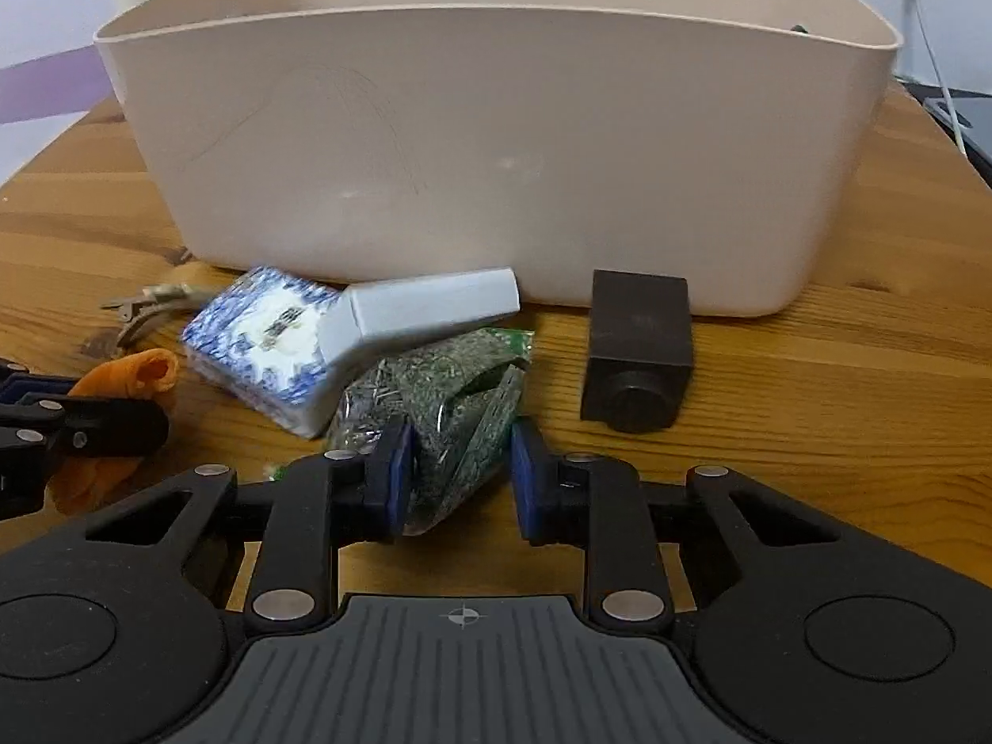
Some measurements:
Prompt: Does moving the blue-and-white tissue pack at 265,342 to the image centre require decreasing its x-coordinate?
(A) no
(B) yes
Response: (A)

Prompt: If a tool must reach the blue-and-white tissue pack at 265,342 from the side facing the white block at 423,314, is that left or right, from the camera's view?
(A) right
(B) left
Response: (A)

